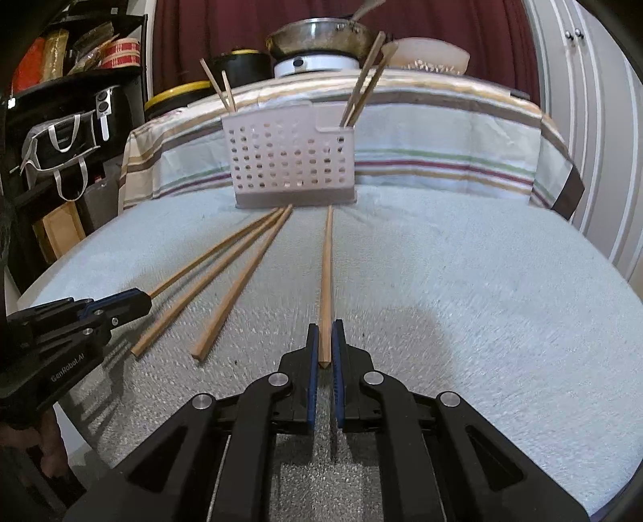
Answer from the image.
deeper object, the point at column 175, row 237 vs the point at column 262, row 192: point at column 262, row 192
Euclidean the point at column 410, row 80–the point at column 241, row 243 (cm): 45.1
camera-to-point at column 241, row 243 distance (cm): 24.5
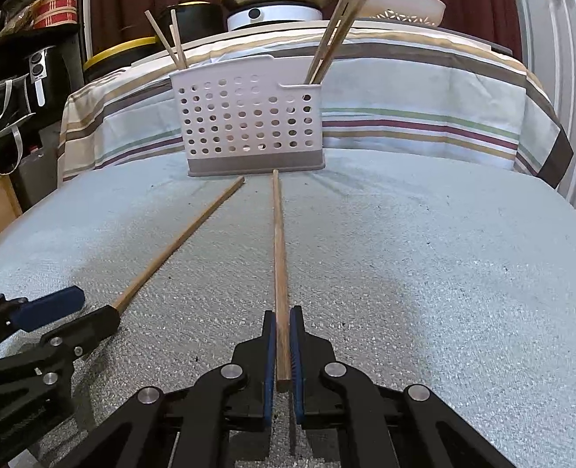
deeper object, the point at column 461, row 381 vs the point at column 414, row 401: point at column 461, row 381
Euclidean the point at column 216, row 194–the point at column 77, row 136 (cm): 72.5
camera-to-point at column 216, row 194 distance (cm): 28.0
